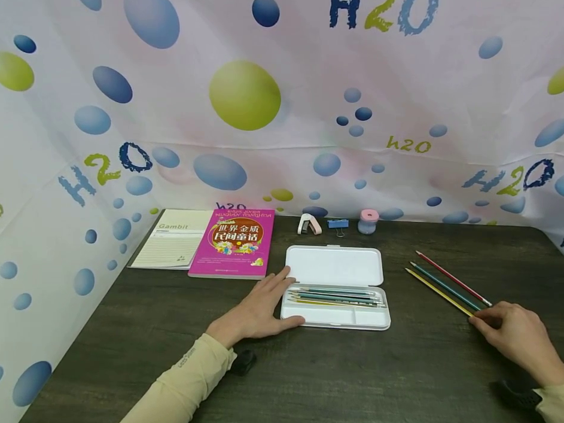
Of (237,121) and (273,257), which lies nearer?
(237,121)

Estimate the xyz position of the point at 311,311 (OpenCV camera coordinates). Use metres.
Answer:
(0.056, 0.210, 0.529)

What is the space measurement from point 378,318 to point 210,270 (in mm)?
354

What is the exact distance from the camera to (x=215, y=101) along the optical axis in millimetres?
502

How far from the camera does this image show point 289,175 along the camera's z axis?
0.643m

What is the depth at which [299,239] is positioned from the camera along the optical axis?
0.689 m

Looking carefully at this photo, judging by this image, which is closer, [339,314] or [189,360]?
[189,360]

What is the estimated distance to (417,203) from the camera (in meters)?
0.666

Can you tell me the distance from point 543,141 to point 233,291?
69.4 cm

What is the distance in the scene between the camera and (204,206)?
771 millimetres

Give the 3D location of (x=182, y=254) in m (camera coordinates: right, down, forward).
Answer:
(-0.225, 0.108, 0.648)

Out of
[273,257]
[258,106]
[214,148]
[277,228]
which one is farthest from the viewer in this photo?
[277,228]

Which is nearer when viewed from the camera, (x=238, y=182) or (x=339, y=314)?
(x=339, y=314)

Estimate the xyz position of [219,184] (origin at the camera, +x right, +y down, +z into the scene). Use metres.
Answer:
(-0.153, -0.074, 0.693)

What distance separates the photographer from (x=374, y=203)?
0.681 m

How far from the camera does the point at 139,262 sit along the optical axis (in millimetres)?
644

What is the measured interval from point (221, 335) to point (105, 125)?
0.498 m

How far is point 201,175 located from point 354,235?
403 mm

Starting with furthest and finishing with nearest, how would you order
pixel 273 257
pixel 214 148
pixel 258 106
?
pixel 273 257, pixel 214 148, pixel 258 106

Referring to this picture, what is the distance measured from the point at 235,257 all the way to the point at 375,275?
12.10 inches

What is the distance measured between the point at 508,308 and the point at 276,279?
0.400 m

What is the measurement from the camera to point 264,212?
29.45 inches

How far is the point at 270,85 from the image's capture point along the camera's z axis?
0.476 meters
